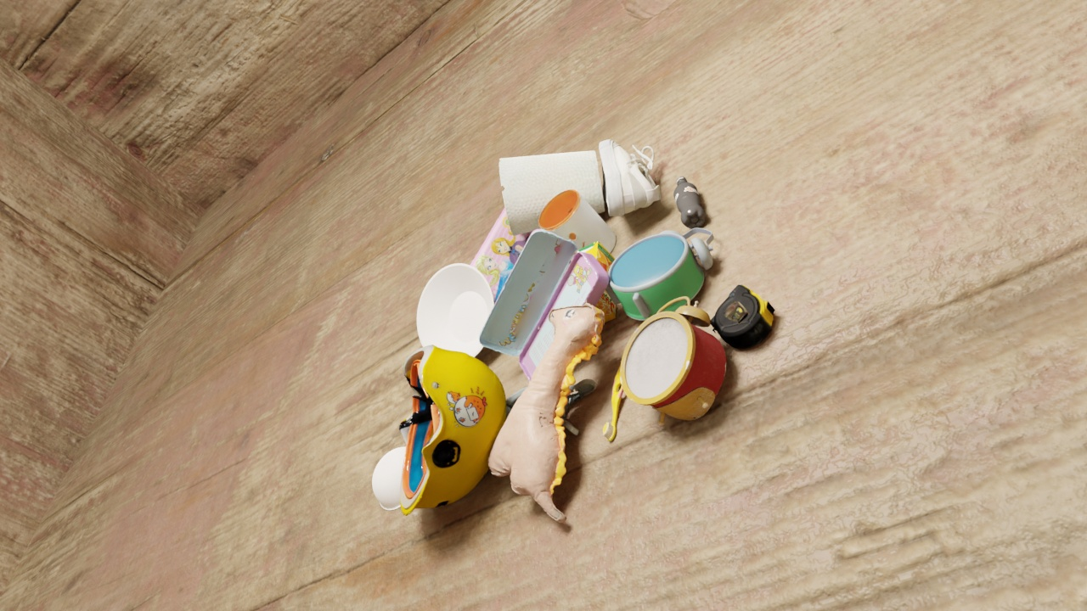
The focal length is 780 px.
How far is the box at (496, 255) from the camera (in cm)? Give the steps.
Endpoints: (503, 209), (494, 301)
Real size: about 16.8 cm
Size in pixels = sqrt((503 - 494)^2 + (301 - 209)^2) = 92 px
Depth = focal length * real size / size in pixels = 780 * 16.8 / 92 = 142.4 cm
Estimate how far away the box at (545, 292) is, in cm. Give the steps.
Endpoints: (593, 253), (528, 377)
Real size: about 20.4 cm
Size in pixels = sqrt((593 - 528)^2 + (377 - 253)^2) = 140 px
Depth = focal length * real size / size in pixels = 780 * 20.4 / 140 = 113.7 cm
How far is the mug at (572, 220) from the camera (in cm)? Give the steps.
Endpoints: (544, 206), (615, 245)
Real size: about 13.1 cm
Size in pixels = sqrt((615 - 544)^2 + (245 - 206)^2) = 81 px
Depth = focal length * real size / size in pixels = 780 * 13.1 / 81 = 126.1 cm
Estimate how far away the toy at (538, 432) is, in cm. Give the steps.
Endpoints: (589, 306), (551, 519)
Real size: about 28.4 cm
Size in pixels = sqrt((589 - 551)^2 + (519 - 306)^2) = 216 px
Depth = focal length * real size / size in pixels = 780 * 28.4 / 216 = 102.6 cm
